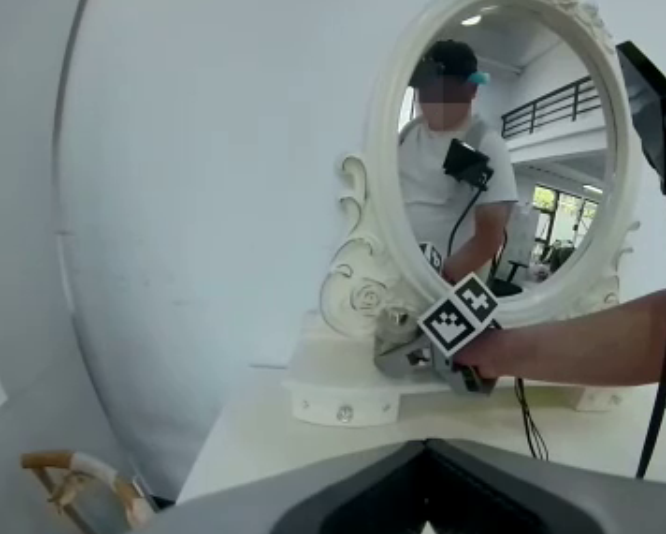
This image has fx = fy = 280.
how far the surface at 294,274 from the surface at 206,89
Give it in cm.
40.1 centimeters.
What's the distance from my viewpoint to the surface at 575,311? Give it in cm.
49.6 centimeters.
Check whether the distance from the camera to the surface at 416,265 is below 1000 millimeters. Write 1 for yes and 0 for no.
1
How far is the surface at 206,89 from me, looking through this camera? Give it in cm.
51.8 centimeters.
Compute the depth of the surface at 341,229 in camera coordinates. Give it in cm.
52.8 centimeters.
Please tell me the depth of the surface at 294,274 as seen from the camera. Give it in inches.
22.6 inches.
